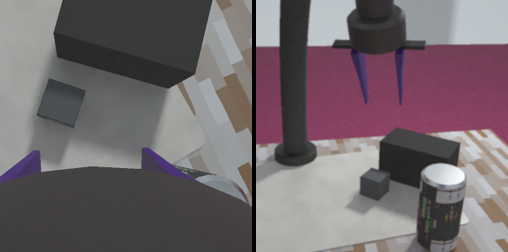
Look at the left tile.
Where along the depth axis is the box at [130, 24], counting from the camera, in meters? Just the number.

0.282

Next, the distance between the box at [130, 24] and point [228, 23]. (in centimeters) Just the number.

17.1

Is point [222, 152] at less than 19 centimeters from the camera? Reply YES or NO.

NO

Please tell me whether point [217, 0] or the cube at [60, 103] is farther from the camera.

point [217, 0]

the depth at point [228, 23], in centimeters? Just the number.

39.2

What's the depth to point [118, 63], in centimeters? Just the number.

31.7

